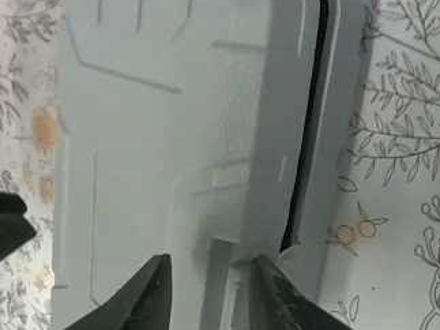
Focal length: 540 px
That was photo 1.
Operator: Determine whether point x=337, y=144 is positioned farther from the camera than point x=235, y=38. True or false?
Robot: True.
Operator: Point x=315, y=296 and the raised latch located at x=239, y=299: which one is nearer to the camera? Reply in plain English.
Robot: I'd say the raised latch located at x=239, y=299.
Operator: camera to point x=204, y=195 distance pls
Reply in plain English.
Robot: 15.7 cm from the camera.
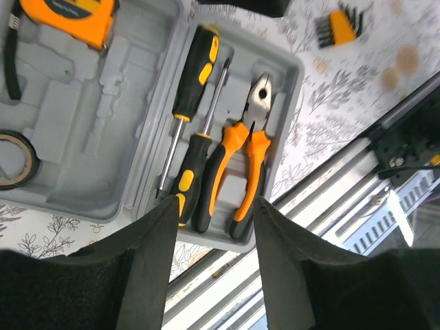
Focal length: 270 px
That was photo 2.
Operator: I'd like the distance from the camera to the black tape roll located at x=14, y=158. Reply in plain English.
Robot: I'd estimate 20.4 cm.
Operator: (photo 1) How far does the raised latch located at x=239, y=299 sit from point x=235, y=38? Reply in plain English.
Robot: Around 7.7 cm, point to point.
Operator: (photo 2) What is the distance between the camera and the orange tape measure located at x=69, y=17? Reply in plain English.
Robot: Maybe 19.6 cm.
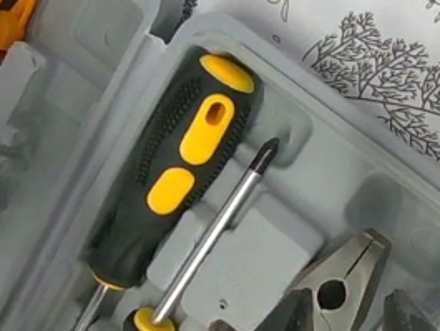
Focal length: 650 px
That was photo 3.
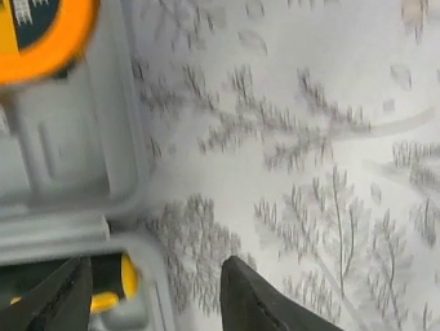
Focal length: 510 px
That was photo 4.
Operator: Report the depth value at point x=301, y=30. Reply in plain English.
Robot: About 19.2 cm.
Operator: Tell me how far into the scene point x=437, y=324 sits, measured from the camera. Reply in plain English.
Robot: Depth: 21.7 cm.
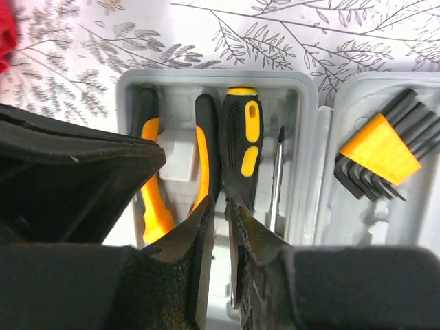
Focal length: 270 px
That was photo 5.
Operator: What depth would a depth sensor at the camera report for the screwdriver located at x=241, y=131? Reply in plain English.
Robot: That's 15.0 cm.
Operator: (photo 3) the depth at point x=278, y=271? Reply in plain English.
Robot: Roughly 19.6 cm from the viewpoint.
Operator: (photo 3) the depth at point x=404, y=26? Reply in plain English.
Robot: Depth: 19.1 cm.
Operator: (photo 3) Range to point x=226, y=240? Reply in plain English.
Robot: Point x=226, y=240 sits about 20.4 cm away.
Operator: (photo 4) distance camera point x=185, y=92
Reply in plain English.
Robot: Around 19.6 cm.
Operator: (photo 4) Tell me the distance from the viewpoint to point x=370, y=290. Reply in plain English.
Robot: Approximately 21.3 cm.
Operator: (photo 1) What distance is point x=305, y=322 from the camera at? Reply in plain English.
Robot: Point x=305, y=322 sits about 9.2 cm away.
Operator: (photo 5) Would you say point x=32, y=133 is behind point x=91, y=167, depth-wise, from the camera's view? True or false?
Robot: False.
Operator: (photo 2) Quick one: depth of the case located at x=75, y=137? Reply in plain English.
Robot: 21.8 cm, roughly.
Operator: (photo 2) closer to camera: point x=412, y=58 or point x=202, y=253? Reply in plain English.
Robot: Should be point x=202, y=253.
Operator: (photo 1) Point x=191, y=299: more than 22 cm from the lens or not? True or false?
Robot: False.
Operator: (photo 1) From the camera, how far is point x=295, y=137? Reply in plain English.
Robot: Approximately 15.4 cm.
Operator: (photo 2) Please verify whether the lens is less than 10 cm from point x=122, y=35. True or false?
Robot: False.
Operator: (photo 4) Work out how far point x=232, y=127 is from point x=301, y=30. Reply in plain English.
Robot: ~4.3 cm
